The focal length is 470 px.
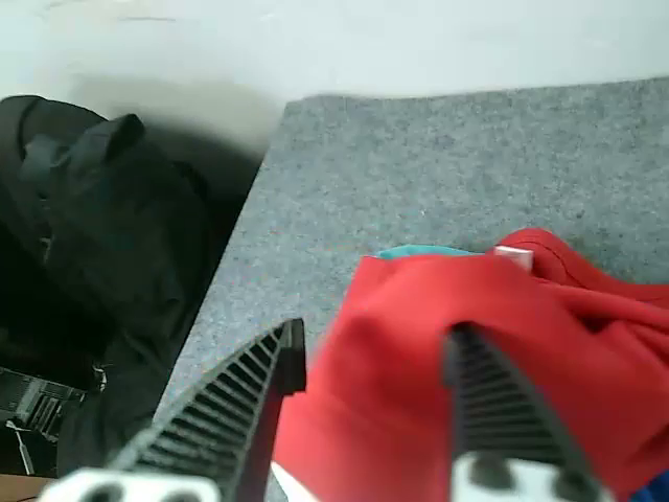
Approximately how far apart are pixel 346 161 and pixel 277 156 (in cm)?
9.2

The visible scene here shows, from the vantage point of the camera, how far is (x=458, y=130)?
17.28 inches

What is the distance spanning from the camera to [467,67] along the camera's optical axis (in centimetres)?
42.8

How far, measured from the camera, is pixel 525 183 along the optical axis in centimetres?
38.5

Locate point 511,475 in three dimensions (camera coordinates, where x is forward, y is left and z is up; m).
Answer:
(0.075, -0.028, -0.035)

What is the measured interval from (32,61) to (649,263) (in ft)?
2.437

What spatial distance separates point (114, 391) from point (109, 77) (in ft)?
1.835

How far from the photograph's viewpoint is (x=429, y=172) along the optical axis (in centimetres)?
43.1

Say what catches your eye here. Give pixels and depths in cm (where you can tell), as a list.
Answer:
- black bag [93, 241]: 51.6 cm
- red shirt [523, 344]

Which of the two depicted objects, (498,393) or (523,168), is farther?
(523,168)

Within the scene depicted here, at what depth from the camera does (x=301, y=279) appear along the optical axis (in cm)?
43.9

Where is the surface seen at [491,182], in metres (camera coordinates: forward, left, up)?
(0.399, -0.134, 0.058)

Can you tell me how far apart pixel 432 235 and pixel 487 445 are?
0.324 metres

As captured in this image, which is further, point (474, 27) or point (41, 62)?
point (41, 62)

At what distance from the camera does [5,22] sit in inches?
22.33

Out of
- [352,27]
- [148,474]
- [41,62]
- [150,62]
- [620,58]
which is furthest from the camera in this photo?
[41,62]

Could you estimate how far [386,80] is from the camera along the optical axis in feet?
1.551

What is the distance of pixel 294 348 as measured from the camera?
0.392 feet
